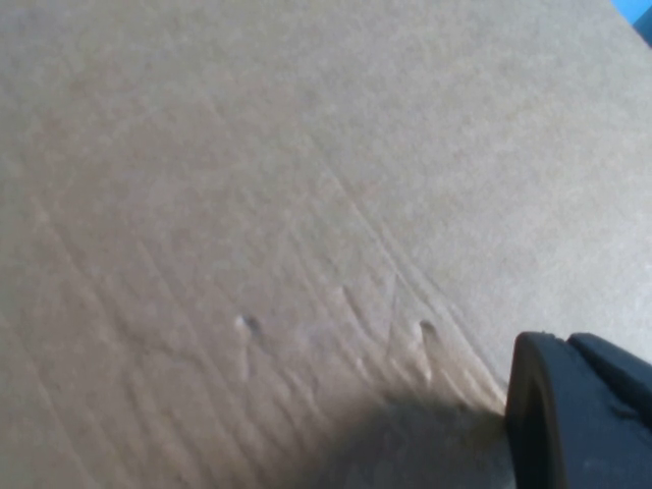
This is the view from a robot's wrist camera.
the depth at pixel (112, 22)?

125 mm

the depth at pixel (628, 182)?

169 mm

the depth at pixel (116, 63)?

120 mm

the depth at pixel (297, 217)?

120 mm

